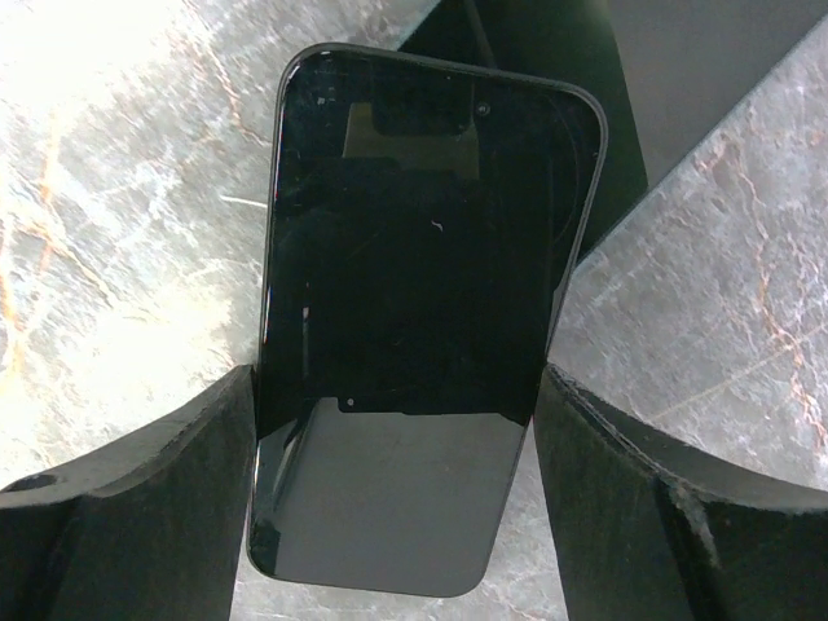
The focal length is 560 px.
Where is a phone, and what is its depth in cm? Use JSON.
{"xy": [440, 154], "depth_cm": 12.0}
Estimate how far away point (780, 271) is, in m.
0.16
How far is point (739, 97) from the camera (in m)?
0.14
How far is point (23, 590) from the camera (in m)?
0.06
